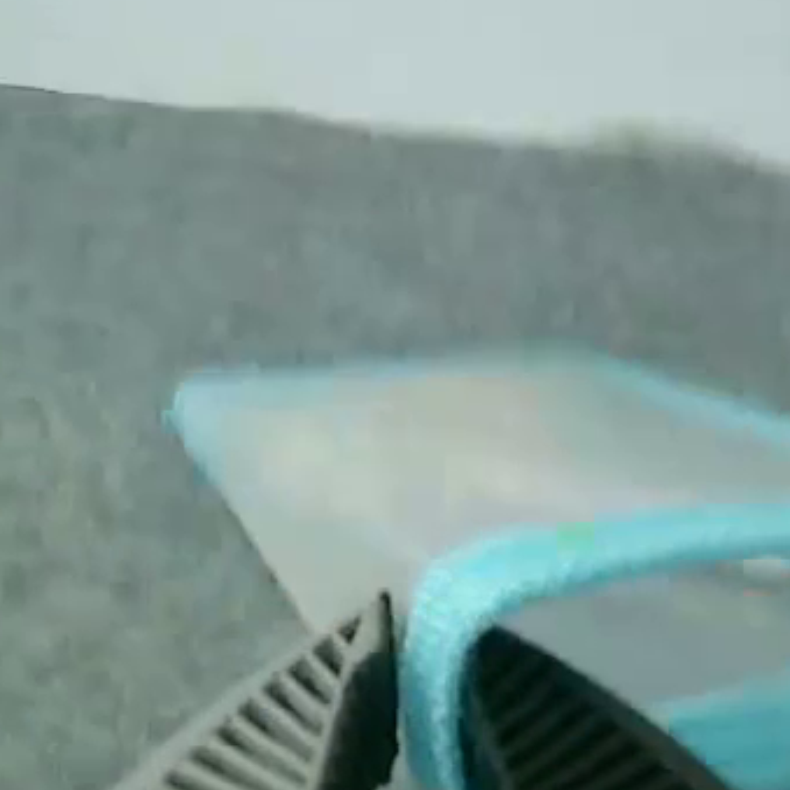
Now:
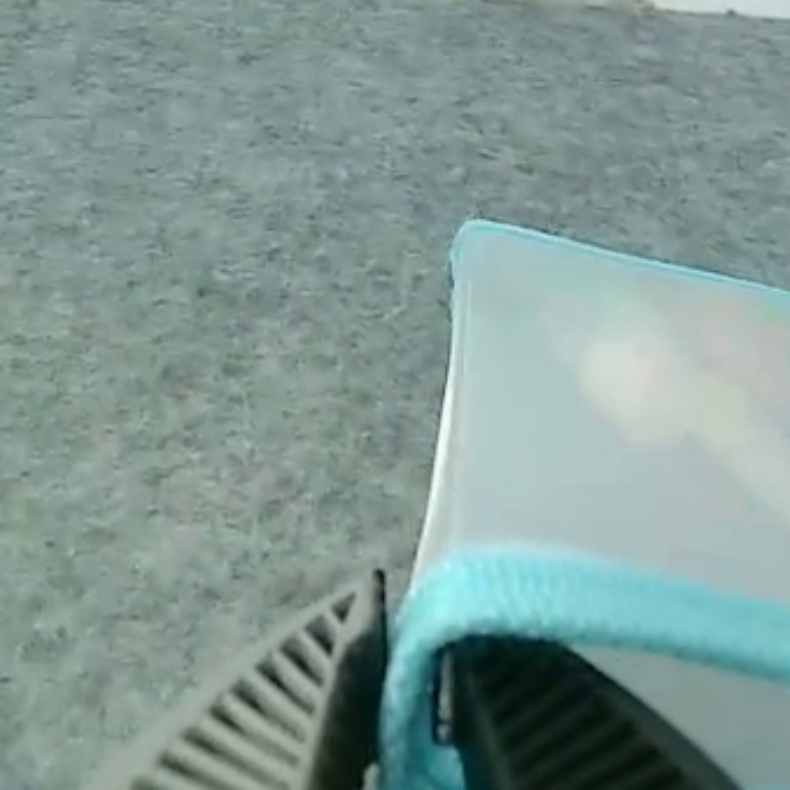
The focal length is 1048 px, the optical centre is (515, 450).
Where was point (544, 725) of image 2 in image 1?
on the gripper
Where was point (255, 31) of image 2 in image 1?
[397, 169]
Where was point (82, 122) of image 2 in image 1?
[239, 244]
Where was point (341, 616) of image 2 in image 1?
on the gripper
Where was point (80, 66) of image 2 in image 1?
[240, 192]
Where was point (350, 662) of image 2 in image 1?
on the gripper
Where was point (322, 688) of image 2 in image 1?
on the gripper
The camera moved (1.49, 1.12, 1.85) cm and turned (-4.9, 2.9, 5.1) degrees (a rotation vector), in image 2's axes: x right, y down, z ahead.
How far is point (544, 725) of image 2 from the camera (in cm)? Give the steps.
In image 1: it moves with the camera, so can't triangulate
Depth ≈ 10.3 cm
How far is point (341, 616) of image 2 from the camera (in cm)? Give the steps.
In image 1: it moves with the camera, so can't triangulate
Depth ≈ 12.0 cm
